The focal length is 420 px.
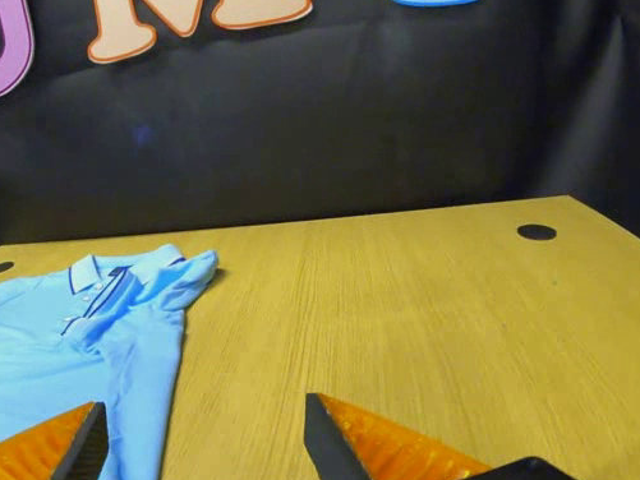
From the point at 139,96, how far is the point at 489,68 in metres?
0.55

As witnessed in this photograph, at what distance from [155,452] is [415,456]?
0.595ft

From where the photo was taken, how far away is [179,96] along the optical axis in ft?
1.82

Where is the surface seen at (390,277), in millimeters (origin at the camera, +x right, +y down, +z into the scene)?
(76, 45, 427)

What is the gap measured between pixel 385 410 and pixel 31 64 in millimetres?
737

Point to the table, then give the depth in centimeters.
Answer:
(466, 321), 33.4 centimeters

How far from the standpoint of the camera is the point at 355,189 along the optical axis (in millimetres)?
623

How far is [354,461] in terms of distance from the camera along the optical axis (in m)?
0.10

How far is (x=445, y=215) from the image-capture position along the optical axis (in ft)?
1.94

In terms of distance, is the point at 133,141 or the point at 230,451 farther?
the point at 133,141

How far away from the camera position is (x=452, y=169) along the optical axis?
60.6 centimetres

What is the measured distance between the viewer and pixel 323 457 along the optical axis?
12.3cm

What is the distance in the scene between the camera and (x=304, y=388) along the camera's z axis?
10.84 inches

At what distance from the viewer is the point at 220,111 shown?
567 mm

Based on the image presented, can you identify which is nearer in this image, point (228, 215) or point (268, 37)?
point (268, 37)

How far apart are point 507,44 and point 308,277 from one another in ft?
1.67

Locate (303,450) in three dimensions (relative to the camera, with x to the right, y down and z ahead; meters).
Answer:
(-0.001, 0.144, 0.219)

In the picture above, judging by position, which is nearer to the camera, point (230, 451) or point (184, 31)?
point (230, 451)
